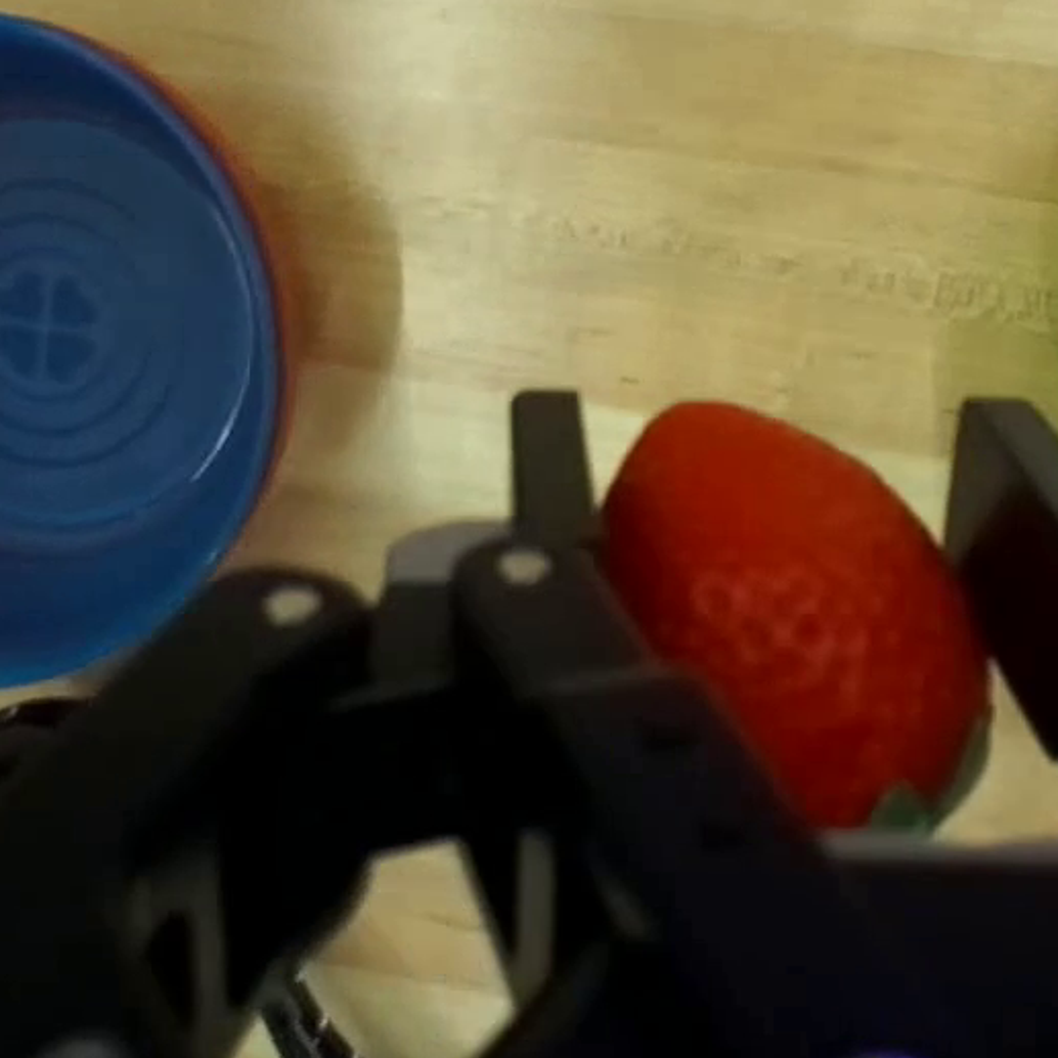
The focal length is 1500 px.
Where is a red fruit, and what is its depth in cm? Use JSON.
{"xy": [770, 557], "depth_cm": 14.8}
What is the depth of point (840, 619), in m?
0.144
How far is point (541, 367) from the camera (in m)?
0.308
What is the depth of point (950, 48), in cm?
29.2
